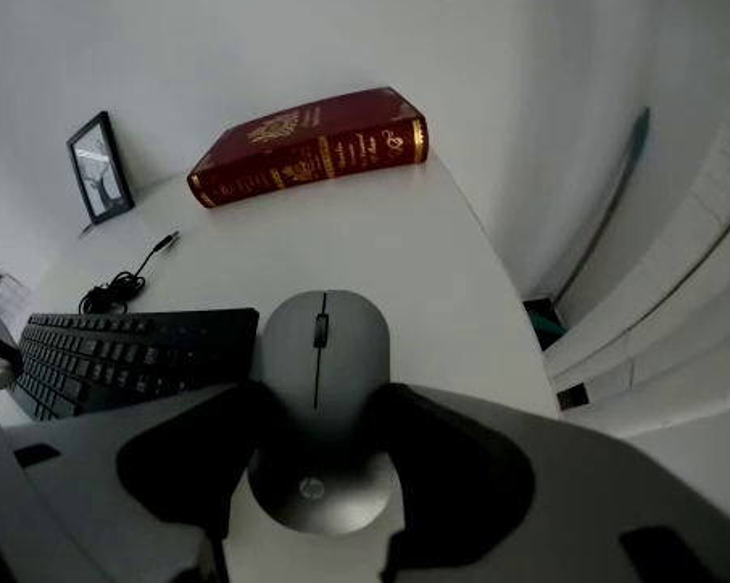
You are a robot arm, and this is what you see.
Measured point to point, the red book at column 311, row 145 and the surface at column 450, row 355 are 22.0 cm apart.
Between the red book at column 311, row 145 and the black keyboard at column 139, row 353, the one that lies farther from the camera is the red book.
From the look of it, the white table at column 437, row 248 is 17.5 cm from the camera.
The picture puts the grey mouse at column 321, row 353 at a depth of 9.8 cm.
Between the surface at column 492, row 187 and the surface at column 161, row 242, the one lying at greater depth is the surface at column 492, row 187.
